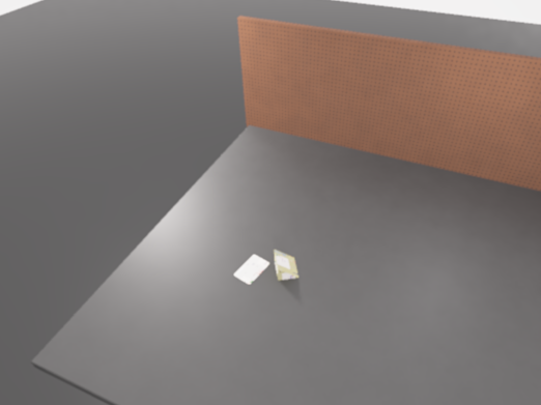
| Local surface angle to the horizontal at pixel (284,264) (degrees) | 40 |
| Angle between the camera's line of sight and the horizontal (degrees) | 42 |
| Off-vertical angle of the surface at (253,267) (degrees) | 90 |
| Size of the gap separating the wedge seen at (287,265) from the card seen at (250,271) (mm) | 16 |
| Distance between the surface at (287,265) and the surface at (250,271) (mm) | 101 |
